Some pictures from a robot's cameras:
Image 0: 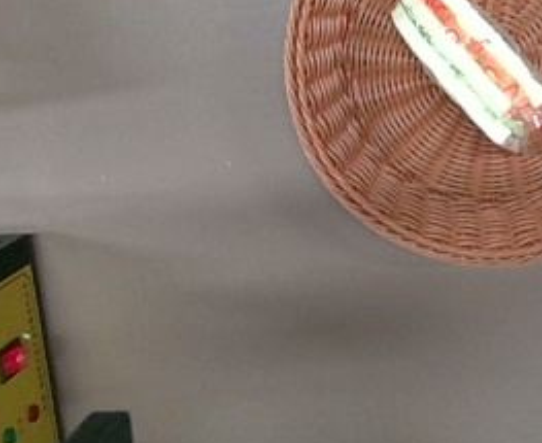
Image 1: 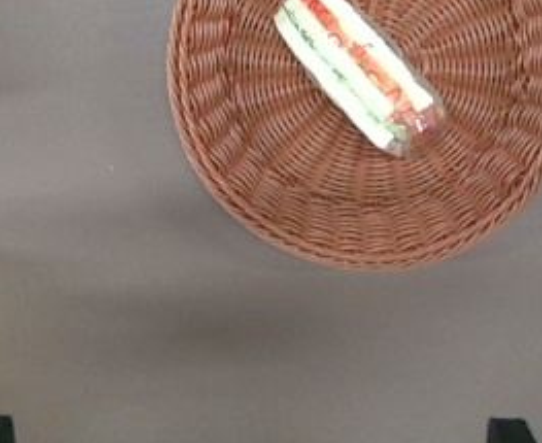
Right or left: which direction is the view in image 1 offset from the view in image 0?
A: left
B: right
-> B
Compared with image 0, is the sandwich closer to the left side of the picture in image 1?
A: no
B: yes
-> B
